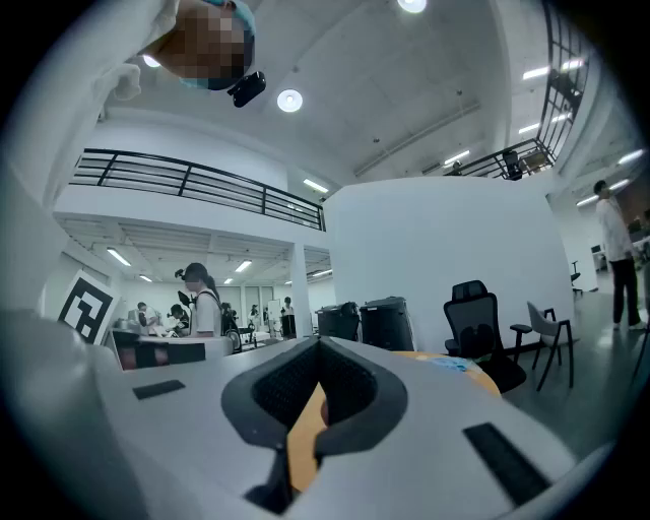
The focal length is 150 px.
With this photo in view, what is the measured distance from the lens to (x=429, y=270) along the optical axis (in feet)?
6.329

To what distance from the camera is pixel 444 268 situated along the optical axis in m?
1.790

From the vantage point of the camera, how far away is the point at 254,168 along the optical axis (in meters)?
2.982

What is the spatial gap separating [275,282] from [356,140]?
5959 mm

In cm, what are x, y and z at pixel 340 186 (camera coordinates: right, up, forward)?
(54.4, 242.5, 477.4)

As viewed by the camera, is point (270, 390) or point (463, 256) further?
point (463, 256)

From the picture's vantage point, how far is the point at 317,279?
5.556 meters

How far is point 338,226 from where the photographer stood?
3.272 m

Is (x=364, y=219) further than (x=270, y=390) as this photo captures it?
Yes

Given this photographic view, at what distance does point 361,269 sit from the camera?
8.996ft

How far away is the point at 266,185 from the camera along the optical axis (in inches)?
115.37

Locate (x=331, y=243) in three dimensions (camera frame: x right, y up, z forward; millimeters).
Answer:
(162, 362, 3369)

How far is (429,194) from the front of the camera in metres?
2.024

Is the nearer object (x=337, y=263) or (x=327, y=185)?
(x=337, y=263)

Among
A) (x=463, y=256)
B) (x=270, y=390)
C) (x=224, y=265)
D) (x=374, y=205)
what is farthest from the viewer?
(x=224, y=265)

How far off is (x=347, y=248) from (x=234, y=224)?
6.876 ft

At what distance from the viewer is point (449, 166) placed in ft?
14.042

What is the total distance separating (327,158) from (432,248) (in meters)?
4.244

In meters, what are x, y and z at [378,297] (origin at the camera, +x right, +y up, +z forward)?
(0.896, -0.622, 2.429)

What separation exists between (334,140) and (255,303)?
6.603 metres

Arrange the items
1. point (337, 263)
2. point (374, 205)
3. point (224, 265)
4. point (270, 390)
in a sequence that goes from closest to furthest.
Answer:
point (270, 390) → point (374, 205) → point (337, 263) → point (224, 265)

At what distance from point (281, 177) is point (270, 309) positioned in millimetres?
4714

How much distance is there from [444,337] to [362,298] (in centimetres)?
144.1
